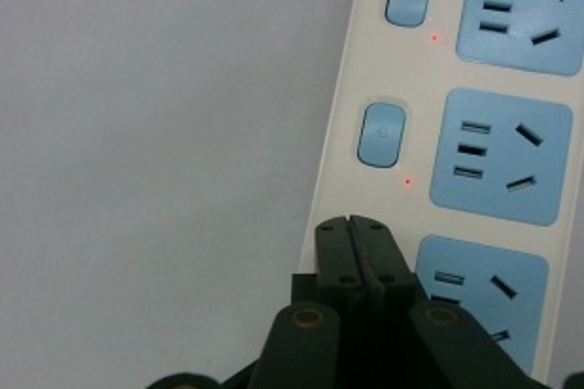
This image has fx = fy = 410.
For the small blue button @ 384,121 to be centred across the width of the image, it must move to the left.
The move from the power strip @ 456,142 to the small blue button @ 384,121 in camera left/right, up/down and forward/back is 2.0cm to the left, 0.6cm up and 0.2cm forward.
